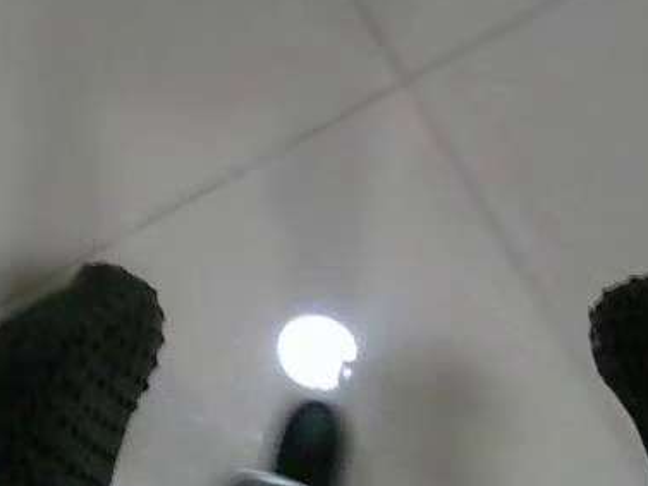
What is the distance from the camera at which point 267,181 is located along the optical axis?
665 millimetres

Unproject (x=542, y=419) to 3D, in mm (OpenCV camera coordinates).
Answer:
(200, 162, 626)

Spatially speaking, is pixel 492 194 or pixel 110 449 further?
pixel 492 194

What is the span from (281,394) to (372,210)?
7.57 inches

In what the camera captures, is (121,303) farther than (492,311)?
No

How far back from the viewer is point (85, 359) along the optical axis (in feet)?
0.263

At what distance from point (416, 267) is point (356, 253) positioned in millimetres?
59

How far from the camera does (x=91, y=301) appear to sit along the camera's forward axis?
0.282ft

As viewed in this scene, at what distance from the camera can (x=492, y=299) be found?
647 millimetres

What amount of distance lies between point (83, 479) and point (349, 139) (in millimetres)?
608

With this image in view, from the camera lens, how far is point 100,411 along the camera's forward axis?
0.083 m

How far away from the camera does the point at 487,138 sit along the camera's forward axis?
679 mm

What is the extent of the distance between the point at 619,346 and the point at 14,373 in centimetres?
7.6

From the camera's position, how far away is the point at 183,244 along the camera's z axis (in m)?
0.660

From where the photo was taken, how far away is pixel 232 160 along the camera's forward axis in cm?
66.9

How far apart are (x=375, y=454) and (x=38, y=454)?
57.9cm

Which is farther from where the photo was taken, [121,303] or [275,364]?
[275,364]

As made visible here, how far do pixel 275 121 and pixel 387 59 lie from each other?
5.07 inches

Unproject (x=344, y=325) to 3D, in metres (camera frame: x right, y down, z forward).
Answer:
(0.019, 0.076, 0.640)

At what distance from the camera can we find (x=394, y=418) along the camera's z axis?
0.625 meters

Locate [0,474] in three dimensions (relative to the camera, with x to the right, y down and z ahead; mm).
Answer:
(-29, 21, 63)
